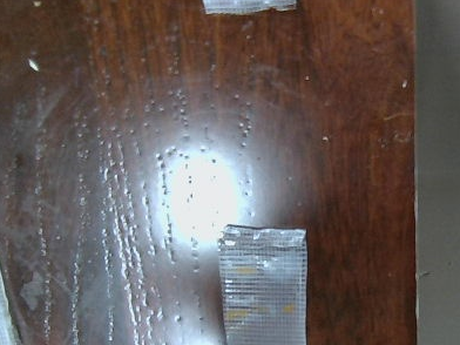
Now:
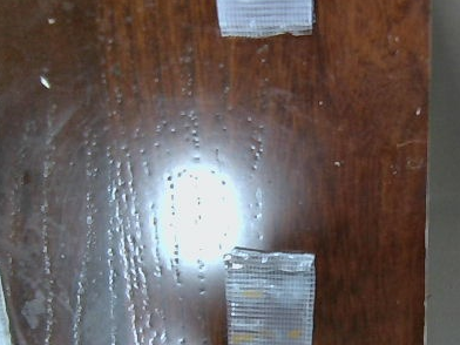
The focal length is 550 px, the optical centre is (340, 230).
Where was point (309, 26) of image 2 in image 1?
[293, 1]
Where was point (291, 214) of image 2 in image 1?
[281, 190]
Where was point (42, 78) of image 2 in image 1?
[31, 61]
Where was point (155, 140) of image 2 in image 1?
[144, 120]
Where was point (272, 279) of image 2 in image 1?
[265, 255]
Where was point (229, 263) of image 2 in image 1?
[222, 240]
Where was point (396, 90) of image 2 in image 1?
[381, 64]
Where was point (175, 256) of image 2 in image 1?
[168, 235]
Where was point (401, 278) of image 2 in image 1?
[392, 251]
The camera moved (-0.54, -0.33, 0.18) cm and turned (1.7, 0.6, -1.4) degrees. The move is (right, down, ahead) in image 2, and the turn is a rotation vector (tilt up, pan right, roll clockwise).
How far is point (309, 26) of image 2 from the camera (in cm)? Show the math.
Match in image 1: (293, 1)
Lens distortion: small
Without the rotation = (293, 1) rotated by (-1.7, -0.6, 1.4) degrees = (293, 19)
Disparity in x = 293 − 309 = -16 px
Pixels from centre = 293 − 340 = -47 px
Depth = (focal length × move right − pixels from centre × move ahead) / disparity = (550 × (-0.54) − (-47) × 0.18) / (-16) = (-297 − (-8.46)) / (-16) = -288.54 / (-16) = 18.0 cm
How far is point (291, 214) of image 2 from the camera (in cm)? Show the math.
Match in image 1: (281, 190)
Lens distortion: small
Without the rotation = (281, 190) rotated by (-1.7, -0.6, 1.4) degrees = (276, 205)
Disparity in x = 276 − 291 = -15 px
Pixels from centre = 276 − 340 = -64 px
Depth = (focal length × move right − pixels from centre × move ahead) / disparity = (550 × (-0.54) − (-64) × 0.18) / (-15) = (-297 − (-11.52)) / (-15) = -285.48 / (-15) = 19.0 cm
